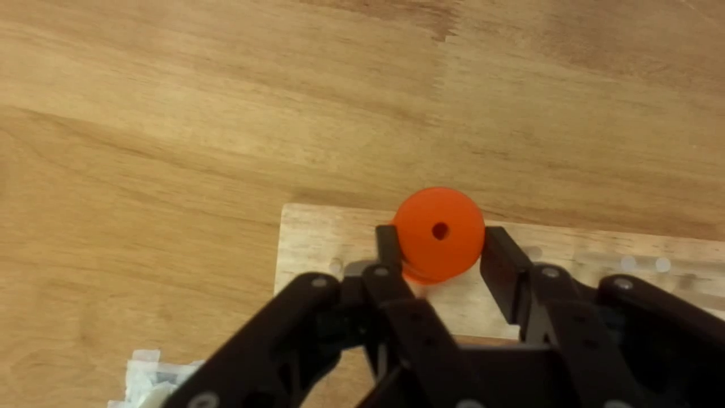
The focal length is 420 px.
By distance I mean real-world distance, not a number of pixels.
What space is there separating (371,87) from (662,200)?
157 millimetres

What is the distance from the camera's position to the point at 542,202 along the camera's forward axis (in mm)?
208

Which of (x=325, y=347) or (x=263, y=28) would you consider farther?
(x=263, y=28)

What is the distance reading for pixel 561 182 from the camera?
8.23 inches

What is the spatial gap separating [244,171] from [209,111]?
3.5 cm

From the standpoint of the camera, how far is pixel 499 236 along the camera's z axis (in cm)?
15.5

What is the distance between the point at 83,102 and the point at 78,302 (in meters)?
0.096

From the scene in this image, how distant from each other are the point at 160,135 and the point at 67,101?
0.048 m

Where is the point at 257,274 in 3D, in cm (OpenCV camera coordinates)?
(-5.1, 3.3, 20.0)

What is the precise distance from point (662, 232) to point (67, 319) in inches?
11.52

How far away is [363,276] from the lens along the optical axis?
0.408 ft

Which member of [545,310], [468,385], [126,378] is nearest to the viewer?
[468,385]

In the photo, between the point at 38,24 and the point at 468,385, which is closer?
the point at 468,385

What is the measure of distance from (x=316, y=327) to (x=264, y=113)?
0.426ft

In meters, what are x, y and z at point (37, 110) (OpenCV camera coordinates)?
(-0.158, -0.047, 0.201)

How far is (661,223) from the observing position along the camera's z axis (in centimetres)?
21.0

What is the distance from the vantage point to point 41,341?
0.637ft

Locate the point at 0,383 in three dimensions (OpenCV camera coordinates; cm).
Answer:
(-16.8, 8.2, 19.2)

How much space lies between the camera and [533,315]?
11.3 cm

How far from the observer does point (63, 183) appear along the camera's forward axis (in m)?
0.199

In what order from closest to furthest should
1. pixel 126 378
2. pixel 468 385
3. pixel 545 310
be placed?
pixel 468 385, pixel 545 310, pixel 126 378

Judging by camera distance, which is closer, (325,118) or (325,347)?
(325,347)

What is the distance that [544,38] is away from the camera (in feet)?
0.701
